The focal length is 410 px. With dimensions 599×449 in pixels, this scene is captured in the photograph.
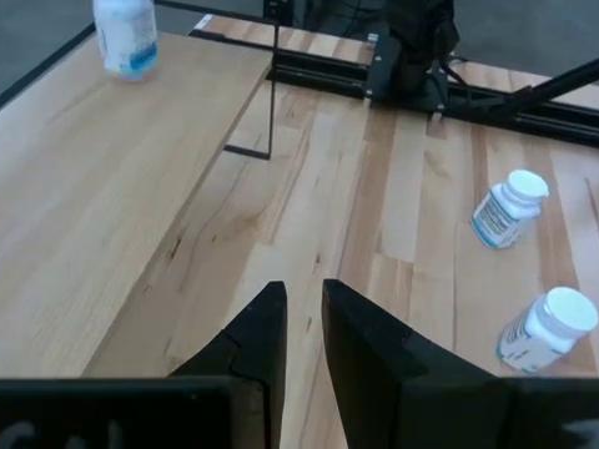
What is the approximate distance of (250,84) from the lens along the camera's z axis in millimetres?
393

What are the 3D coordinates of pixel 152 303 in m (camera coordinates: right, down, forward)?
(-0.147, 0.079, 0.393)

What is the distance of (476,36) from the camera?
267.6 cm

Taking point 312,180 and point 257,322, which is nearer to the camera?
point 257,322

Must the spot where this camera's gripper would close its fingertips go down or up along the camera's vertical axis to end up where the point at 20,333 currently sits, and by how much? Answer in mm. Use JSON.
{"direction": "down", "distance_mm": 41}

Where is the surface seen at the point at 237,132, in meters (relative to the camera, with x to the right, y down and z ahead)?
(-0.090, -0.132, 0.576)

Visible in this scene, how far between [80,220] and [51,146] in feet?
0.291

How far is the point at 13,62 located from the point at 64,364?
9.063ft

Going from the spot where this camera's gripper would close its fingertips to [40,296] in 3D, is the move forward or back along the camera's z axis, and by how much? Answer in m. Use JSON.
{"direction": "forward", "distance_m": 0.119}

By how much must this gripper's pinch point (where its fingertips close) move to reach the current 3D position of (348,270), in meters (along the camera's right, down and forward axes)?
(0.052, 0.029, 0.334)

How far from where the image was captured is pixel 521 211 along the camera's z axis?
1.451ft

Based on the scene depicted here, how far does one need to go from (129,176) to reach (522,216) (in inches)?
15.44

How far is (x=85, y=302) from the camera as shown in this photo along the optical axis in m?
0.229

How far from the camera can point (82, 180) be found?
290 mm

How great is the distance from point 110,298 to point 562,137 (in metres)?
0.662

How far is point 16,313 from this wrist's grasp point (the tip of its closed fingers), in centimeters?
20.1

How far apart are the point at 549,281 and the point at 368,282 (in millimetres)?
202

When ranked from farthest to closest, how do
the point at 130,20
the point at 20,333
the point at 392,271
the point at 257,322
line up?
the point at 392,271 > the point at 130,20 > the point at 20,333 > the point at 257,322

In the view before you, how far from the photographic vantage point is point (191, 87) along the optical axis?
37.9cm

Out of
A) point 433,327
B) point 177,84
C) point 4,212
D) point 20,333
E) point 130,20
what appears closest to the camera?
point 20,333

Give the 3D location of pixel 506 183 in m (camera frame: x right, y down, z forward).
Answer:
(0.219, -0.043, 0.449)

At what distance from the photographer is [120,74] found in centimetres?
36.6

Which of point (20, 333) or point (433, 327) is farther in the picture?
point (433, 327)

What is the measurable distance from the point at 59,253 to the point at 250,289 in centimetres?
20.2

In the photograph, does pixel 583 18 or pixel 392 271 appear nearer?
pixel 392 271

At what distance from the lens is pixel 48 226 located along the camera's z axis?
0.855 feet

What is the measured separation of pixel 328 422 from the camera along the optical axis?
1.121 ft
